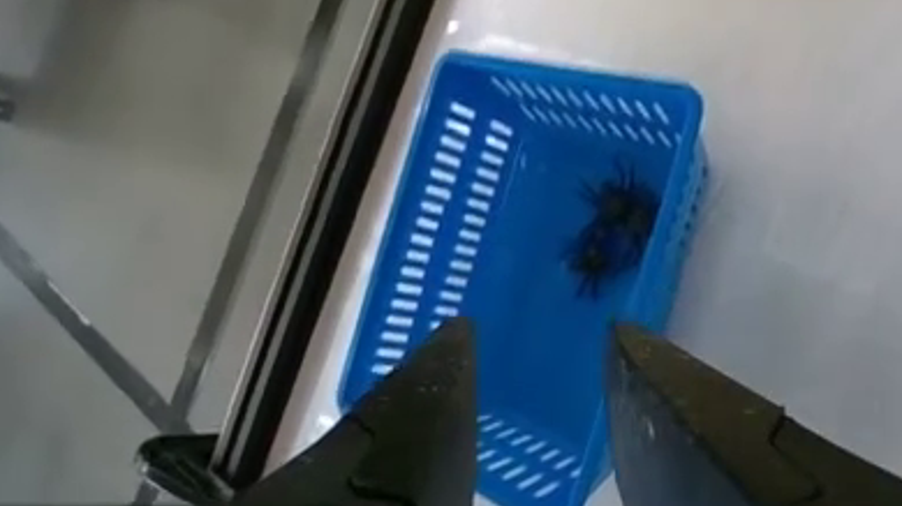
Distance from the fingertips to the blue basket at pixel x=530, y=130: 230 mm.
